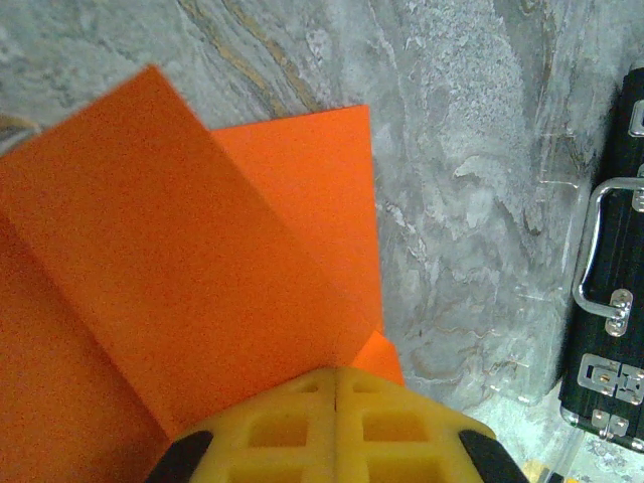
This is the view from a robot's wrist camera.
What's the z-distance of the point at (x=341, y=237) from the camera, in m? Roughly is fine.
0.09 m

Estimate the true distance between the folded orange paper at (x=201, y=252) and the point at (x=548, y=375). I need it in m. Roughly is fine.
0.33 m

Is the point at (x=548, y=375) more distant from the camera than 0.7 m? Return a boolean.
false

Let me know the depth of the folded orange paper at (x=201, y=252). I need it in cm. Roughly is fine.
6 cm

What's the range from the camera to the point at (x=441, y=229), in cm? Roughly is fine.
13 cm

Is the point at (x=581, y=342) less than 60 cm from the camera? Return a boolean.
true

